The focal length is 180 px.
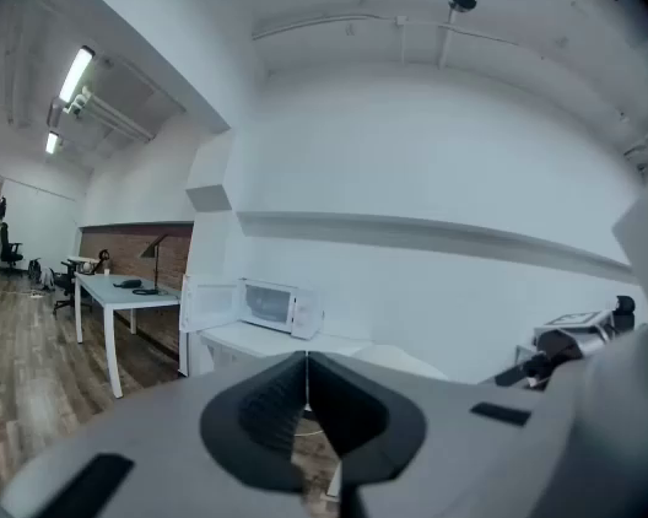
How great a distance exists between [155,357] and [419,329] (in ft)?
7.727

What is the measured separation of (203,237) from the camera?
1259 mm

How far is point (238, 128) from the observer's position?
117.0 cm

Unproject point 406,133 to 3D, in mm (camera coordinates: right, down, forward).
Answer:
(575, -858, 1080)

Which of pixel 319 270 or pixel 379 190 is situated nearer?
pixel 379 190

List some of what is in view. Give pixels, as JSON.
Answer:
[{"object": "ceiling strip lights", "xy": [73, 74]}]

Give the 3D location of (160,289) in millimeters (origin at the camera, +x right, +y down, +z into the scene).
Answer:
(-1485, 272, 1317)

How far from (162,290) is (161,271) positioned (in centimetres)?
45.6

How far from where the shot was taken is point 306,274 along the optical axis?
4.110 ft

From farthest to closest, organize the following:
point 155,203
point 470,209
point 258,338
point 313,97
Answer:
point 155,203
point 313,97
point 470,209
point 258,338

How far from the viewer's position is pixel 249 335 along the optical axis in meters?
0.796

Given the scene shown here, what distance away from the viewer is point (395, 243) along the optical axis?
3.845 ft

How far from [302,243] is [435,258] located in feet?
2.927

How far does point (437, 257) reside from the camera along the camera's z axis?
1.110 m

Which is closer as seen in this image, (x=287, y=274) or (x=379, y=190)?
(x=379, y=190)

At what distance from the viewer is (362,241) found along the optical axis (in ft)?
3.978

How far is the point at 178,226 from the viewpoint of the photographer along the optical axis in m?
1.578

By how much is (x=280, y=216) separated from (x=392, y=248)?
80.5 cm
